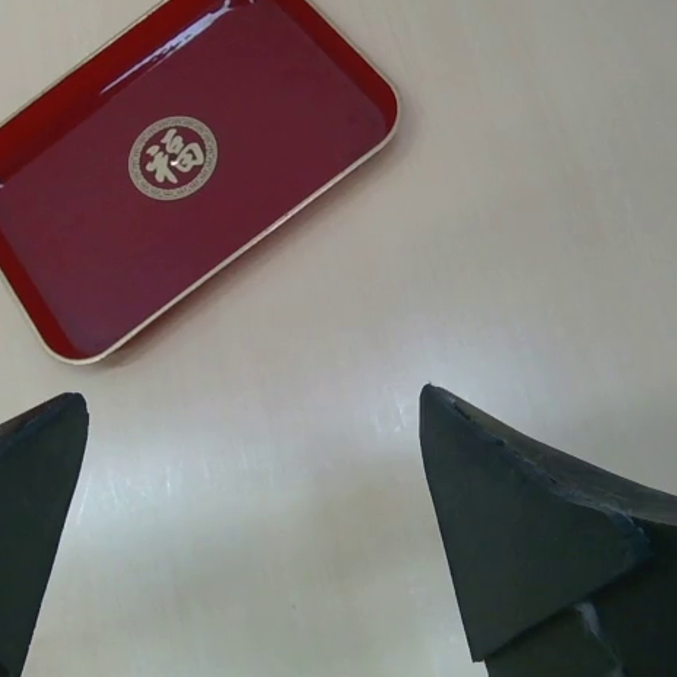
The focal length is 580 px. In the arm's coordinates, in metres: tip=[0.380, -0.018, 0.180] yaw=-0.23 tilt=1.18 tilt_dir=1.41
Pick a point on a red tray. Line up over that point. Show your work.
Red tray: at (231, 107)
Spot straight below the gripper: (314, 456)
Offset right in the picture: about -0.042 m
Offset up in the picture: about 0.204 m
Picture right, in the arm's axes = (cos(yaw), sin(yaw)) = (cos(-0.23), sin(-0.23)) = (0.974, -0.228)
Picture up, in the arm's axes = (-sin(yaw), cos(yaw)) = (0.228, 0.974)
Move = offset right * picture right + offset up * picture up = -0.042 * (0.974, -0.228) + 0.204 * (0.228, 0.974) = (0.006, 0.208) m
Target = tip + move = (0.380, -0.018) + (0.006, 0.208) = (0.386, 0.190) m
Distance to move = sqrt(0.006^2 + 0.208^2) = 0.208 m
Lined up before the move (within 0.02 m)? 0.208 >= 0.02, so no
